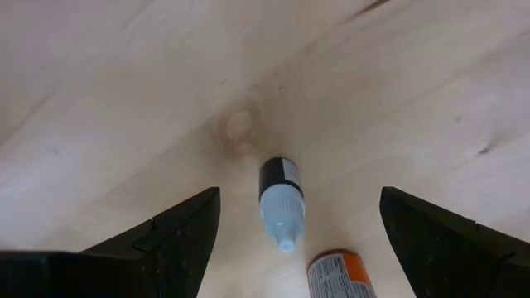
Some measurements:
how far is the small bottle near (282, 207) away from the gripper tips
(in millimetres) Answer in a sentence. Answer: The gap from the gripper tips to the small bottle near (282, 207) is around 8 mm.
